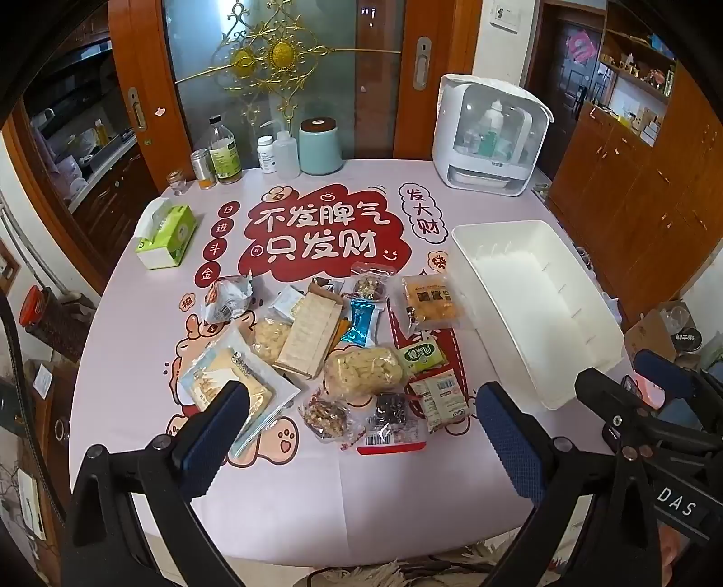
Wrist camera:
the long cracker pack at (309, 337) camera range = 0.375 m
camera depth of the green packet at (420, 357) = 0.379 m
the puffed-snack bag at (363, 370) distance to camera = 0.351 m
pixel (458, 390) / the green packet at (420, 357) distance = 0.072 m
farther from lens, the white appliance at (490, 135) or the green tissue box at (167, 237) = the white appliance
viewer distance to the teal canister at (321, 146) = 0.596 m
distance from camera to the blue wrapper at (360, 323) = 0.400 m
